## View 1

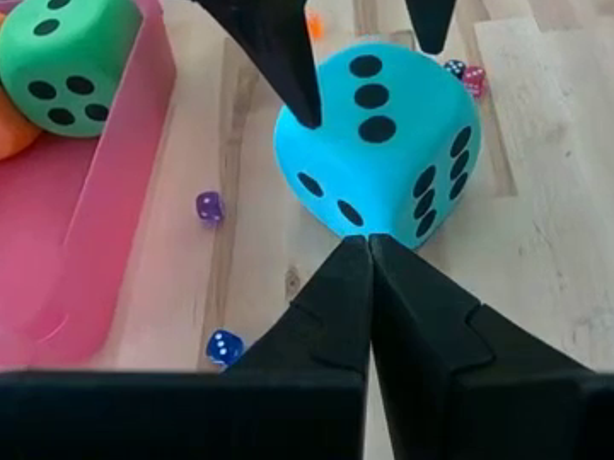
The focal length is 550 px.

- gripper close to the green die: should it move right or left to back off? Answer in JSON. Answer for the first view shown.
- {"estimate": "right"}
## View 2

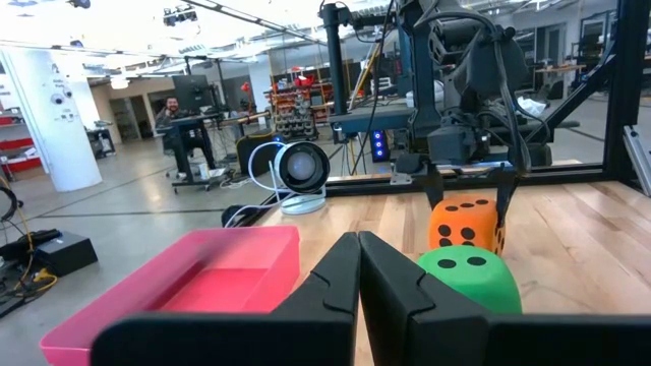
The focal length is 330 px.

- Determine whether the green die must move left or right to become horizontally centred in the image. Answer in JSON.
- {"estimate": "left"}
